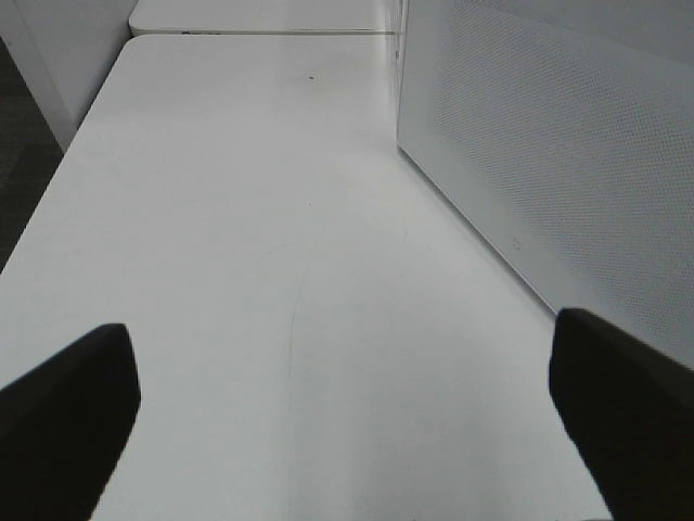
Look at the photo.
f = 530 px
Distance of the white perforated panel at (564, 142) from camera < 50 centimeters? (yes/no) yes
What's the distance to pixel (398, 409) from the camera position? 37.0 centimeters
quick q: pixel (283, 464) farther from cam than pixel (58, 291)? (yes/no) no
